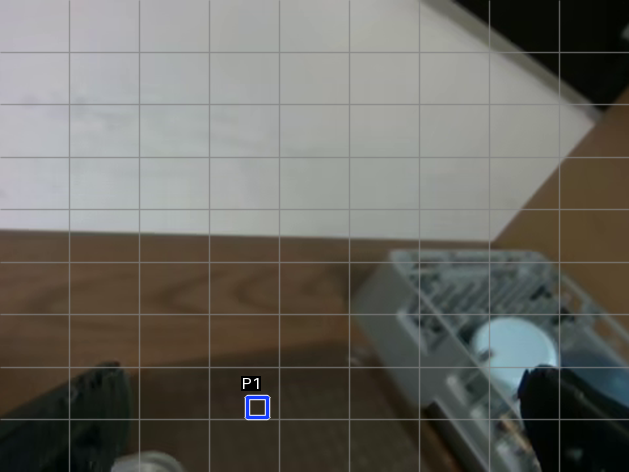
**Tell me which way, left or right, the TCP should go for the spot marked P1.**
Left.

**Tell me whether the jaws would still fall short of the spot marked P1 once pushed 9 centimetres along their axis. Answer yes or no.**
Yes.

